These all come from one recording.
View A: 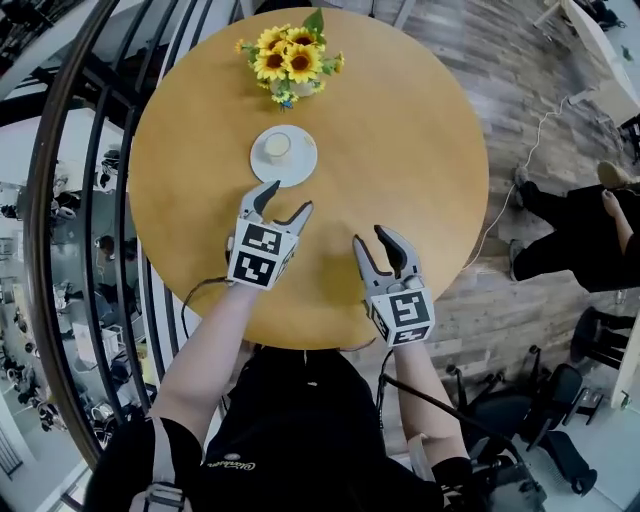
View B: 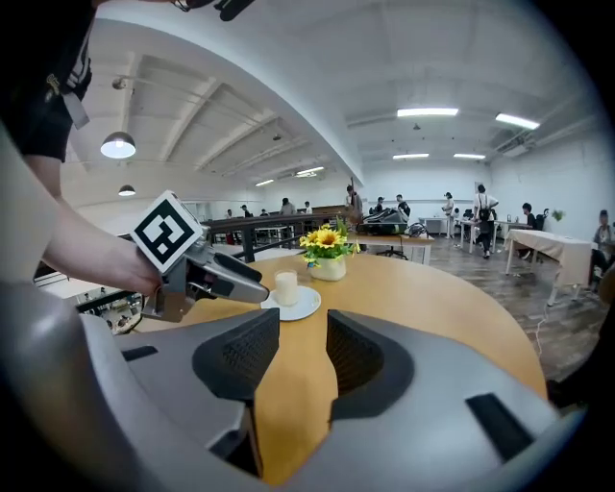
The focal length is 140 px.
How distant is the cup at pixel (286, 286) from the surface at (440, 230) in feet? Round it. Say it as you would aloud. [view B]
Twenty-two feet.
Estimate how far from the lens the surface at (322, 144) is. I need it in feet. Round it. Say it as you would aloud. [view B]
Seven feet.
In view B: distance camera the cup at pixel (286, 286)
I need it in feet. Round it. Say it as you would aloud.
One foot.
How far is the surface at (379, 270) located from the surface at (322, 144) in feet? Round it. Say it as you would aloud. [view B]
Eight feet.
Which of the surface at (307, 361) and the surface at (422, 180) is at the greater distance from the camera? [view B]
The surface at (422, 180).
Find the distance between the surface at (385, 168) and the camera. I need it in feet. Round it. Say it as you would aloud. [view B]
Sixteen feet.
